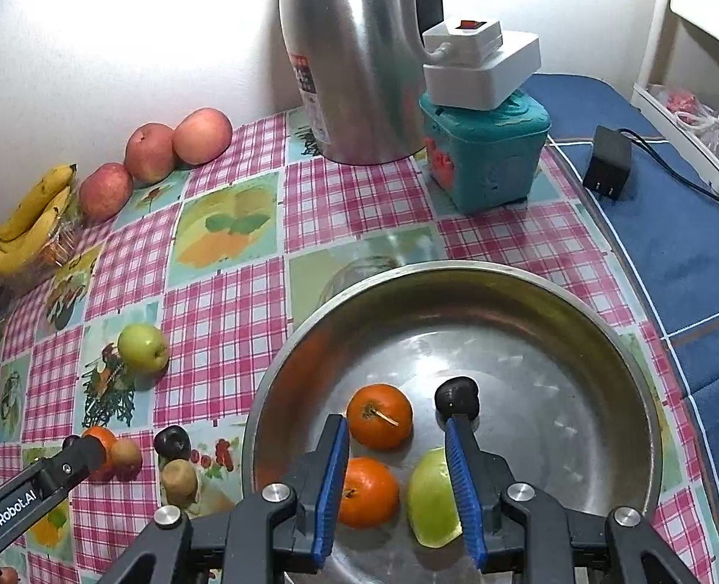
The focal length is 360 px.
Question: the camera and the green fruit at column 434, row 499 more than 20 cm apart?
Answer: No

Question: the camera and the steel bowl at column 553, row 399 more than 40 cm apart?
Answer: No

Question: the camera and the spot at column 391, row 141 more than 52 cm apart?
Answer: No

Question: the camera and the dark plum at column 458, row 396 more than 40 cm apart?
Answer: No

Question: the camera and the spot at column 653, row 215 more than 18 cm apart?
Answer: Yes

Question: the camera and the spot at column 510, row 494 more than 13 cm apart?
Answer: No

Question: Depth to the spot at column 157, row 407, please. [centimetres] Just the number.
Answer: 23.8

